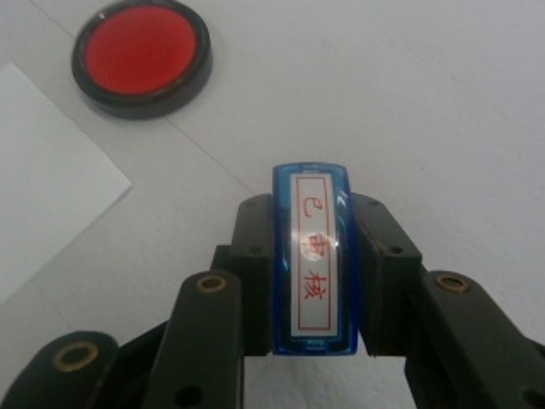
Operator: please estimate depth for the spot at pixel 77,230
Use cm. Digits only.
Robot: 16.4
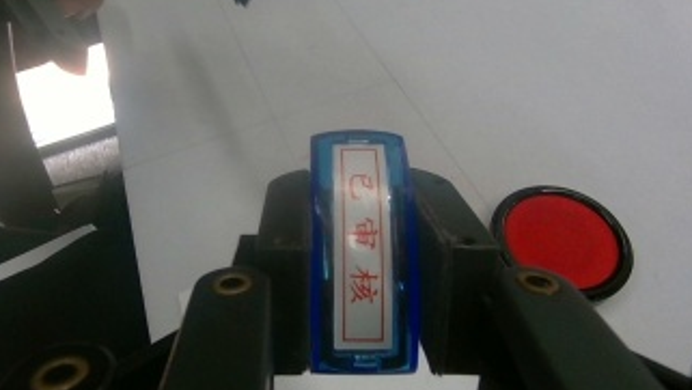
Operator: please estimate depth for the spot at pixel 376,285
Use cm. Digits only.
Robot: 8.0
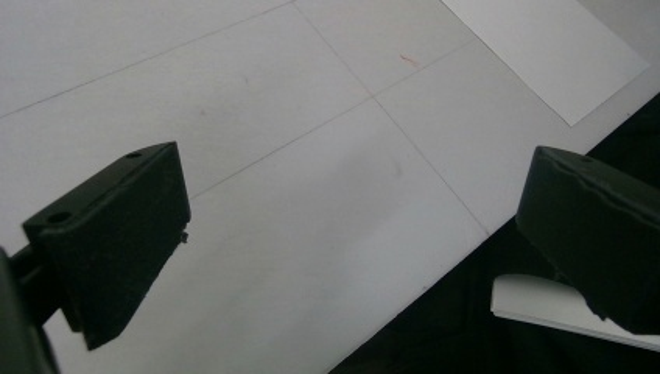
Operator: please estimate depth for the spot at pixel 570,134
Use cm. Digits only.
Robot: 22.3
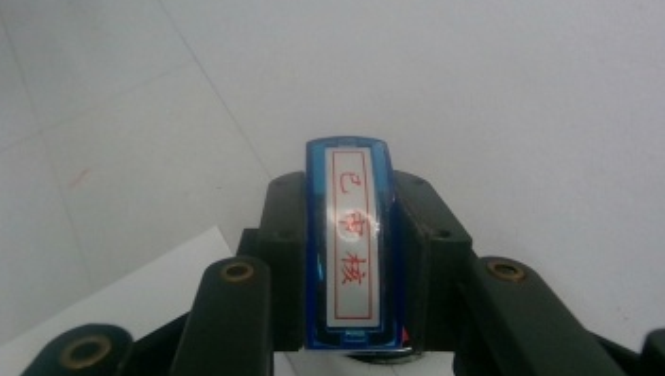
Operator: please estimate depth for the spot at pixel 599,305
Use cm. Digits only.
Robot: 16.8
